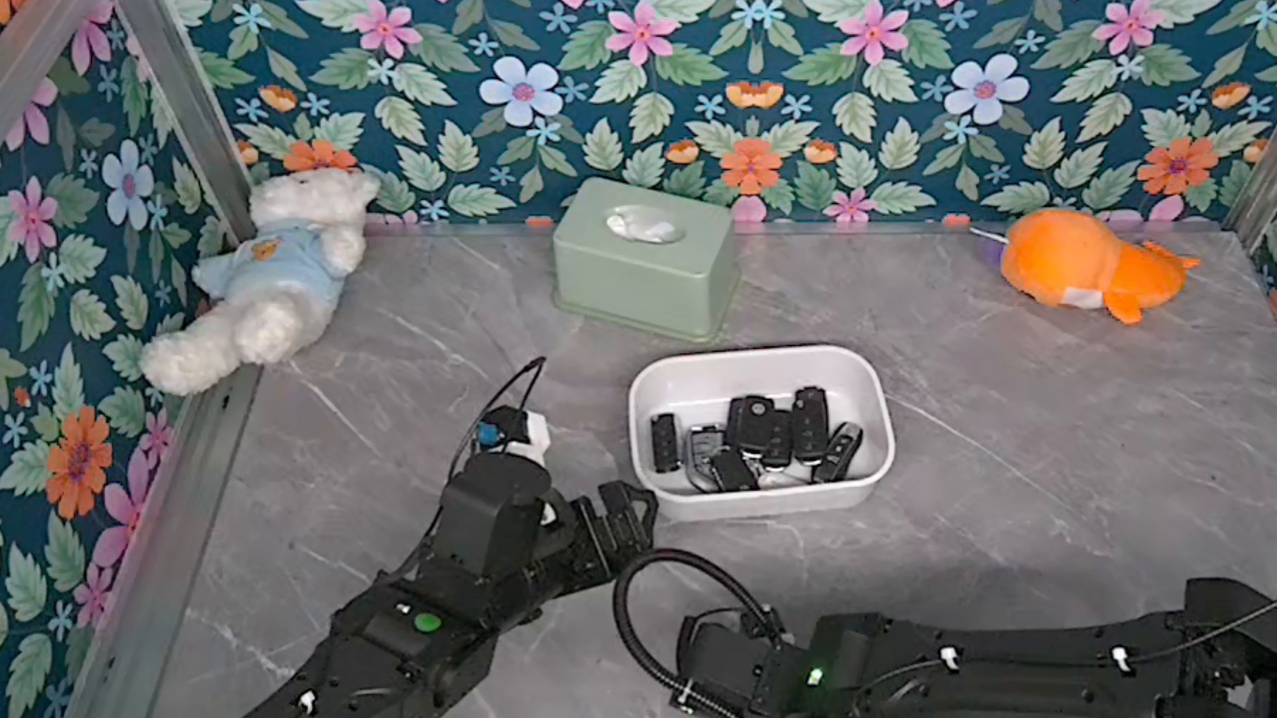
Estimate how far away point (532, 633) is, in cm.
92.1
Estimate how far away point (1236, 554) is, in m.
0.981
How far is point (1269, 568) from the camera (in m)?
0.959
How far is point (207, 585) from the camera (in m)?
0.953
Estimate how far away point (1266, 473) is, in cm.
101.8
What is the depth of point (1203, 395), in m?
1.083
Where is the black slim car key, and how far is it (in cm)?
(842, 446), 101.7 cm
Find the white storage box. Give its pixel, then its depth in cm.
(755, 429), 102.1 cm
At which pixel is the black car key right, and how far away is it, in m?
(812, 419), 1.020 m
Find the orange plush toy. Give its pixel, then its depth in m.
(1052, 254), 1.104 m
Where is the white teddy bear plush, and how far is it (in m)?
(280, 284), 1.072 m
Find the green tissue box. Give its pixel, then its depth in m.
(657, 257), 1.086 m
